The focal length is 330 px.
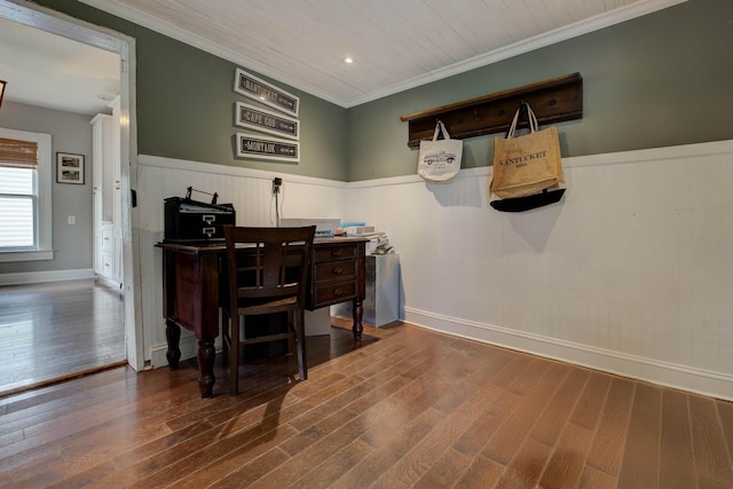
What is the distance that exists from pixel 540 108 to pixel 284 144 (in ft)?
6.63

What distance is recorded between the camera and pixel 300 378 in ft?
6.50

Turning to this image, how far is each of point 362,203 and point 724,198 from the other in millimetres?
2590

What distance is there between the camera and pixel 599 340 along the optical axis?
2.14m

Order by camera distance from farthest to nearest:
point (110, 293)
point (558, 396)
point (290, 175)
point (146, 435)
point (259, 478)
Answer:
point (110, 293), point (290, 175), point (558, 396), point (146, 435), point (259, 478)

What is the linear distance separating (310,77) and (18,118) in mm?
4559

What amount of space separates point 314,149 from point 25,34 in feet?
8.18

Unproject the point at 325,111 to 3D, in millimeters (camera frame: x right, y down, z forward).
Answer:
(-409, -1335, 3344)

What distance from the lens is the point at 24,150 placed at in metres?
4.59

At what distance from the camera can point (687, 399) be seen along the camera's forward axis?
1790mm

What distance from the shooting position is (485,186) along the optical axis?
8.50 ft

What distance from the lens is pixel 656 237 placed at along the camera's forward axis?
195cm

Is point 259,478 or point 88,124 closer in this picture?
point 259,478

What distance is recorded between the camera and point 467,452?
53.3 inches

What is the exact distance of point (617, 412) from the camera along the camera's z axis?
1649mm

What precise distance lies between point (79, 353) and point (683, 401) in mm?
3713

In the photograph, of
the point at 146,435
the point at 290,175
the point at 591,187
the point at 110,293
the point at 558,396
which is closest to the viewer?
the point at 146,435

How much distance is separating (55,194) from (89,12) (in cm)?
433

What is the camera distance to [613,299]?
2.10 metres

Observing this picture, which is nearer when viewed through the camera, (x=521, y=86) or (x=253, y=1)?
(x=253, y=1)

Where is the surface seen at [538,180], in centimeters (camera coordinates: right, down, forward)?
(114, -42, 220)

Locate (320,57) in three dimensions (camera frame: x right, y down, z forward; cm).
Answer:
(-36, -147, 262)
